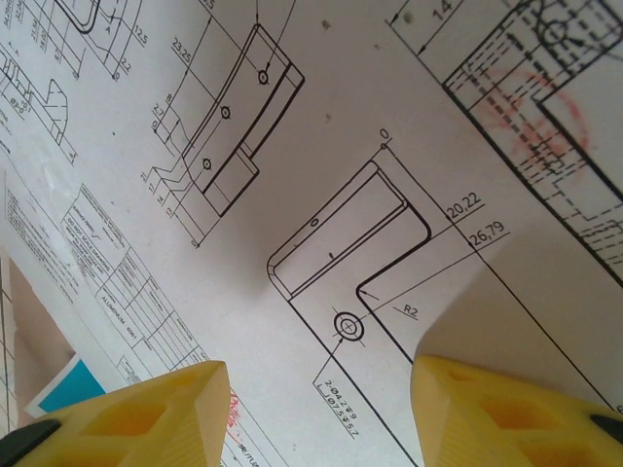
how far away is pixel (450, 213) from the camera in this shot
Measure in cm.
7.0 centimetres
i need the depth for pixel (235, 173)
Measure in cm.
9.9 centimetres
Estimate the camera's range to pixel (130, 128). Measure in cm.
12.1 centimetres
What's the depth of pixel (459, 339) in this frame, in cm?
7.8 centimetres
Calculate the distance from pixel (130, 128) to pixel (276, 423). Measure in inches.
4.2 inches
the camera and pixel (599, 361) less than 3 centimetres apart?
No
